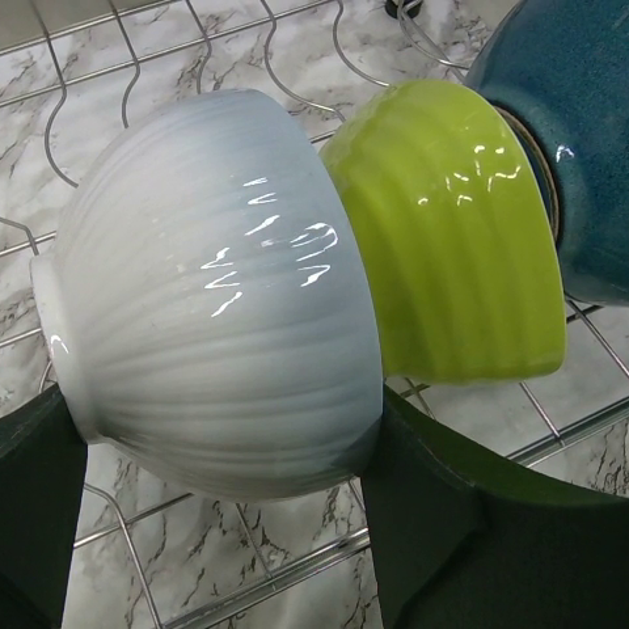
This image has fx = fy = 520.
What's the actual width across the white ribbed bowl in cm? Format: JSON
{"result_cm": 7.0}
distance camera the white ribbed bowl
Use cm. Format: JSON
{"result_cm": 10.0}
